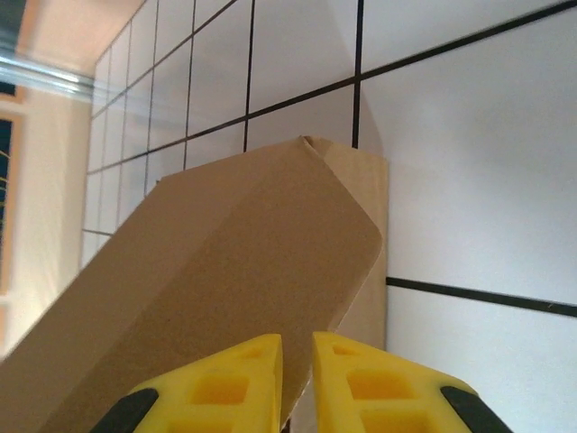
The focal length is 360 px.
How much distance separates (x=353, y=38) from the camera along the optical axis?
186 mm

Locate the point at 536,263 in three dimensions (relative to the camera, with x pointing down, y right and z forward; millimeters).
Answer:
(15, 84, 119)

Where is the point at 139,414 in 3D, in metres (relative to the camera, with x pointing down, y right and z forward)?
(0.031, -0.024, 0.057)

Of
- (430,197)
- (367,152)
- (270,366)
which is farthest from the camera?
(367,152)

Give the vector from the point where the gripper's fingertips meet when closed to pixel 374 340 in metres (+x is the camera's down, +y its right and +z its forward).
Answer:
(0.020, 0.037, 0.068)

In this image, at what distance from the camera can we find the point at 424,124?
153 mm

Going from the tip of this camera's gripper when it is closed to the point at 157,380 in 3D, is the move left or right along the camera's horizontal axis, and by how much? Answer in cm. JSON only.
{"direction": "left", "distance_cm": 2.7}

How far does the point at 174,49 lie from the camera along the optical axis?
370 millimetres

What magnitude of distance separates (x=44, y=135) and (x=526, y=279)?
80.5 centimetres

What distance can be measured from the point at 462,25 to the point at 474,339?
4.89 inches

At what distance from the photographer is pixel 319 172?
12.7cm

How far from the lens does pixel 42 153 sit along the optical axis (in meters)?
0.677

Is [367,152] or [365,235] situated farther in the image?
[367,152]

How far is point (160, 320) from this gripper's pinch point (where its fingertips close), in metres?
0.040

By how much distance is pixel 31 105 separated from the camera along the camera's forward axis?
66.4 centimetres

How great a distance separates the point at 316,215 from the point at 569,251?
3.21 inches

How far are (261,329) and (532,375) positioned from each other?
3.65 inches

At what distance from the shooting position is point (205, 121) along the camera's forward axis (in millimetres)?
307

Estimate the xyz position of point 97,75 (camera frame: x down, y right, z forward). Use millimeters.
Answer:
(-255, -335, 621)

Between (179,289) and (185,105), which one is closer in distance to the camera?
(179,289)

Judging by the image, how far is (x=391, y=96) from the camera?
6.55 inches

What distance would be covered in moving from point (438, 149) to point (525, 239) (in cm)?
4.8

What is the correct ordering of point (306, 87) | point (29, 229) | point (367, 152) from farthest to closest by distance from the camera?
point (29, 229)
point (306, 87)
point (367, 152)

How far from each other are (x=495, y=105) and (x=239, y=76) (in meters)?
0.191

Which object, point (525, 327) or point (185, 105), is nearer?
point (525, 327)

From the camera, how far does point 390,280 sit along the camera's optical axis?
0.529 ft

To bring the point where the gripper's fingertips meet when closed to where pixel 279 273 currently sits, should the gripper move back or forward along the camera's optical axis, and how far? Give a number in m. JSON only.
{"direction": "forward", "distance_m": 0.020}
